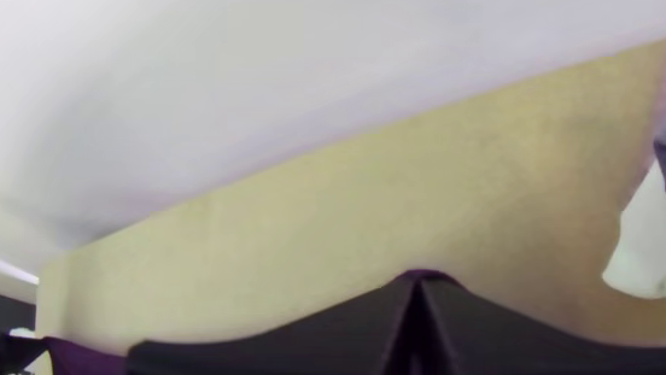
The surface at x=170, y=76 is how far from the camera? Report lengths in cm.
33.7
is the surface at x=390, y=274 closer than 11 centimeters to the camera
No.
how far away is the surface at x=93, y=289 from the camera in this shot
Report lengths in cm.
45.6
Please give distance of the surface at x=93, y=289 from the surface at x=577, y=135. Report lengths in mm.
538
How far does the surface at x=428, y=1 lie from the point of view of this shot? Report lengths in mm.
261
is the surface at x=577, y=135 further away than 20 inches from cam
No.
